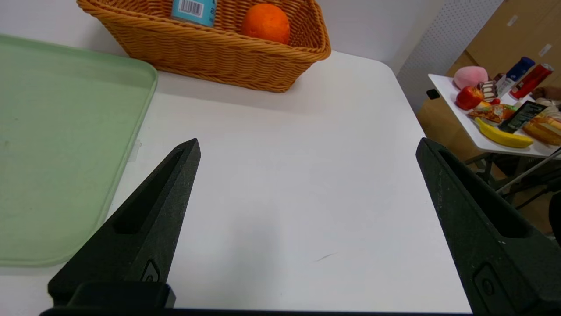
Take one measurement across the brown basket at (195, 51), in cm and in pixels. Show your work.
Physical span ≈ 26.6 cm
Opposite edges: (121, 46), (329, 46)
Span in pixels = 329 - 121 = 208 px
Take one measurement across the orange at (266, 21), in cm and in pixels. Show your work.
Physical span ≈ 6.5 cm
Opposite edges: (244, 16), (289, 26)
Span in pixels = √((289 - 244)² + (26 - 16)²) = 46 px
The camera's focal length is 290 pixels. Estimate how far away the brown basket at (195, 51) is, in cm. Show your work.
Depth = focal length × physical span / span in pixels = 290 × 26.6 / 208 = 37.1 cm
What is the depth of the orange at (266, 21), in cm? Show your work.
Depth = focal length × physical span / span in pixels = 290 × 6.5 / 46 = 41.0 cm
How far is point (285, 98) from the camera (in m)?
0.428
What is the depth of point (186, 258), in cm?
24.3
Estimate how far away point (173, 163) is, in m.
0.112
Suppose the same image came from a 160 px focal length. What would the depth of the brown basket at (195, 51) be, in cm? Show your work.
Depth = focal length × physical span / span in pixels = 160 × 26.6 / 208 = 20.5 cm
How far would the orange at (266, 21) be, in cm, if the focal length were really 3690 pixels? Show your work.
Depth = focal length × physical span / span in pixels = 3690 × 6.5 / 46 = 521.4 cm
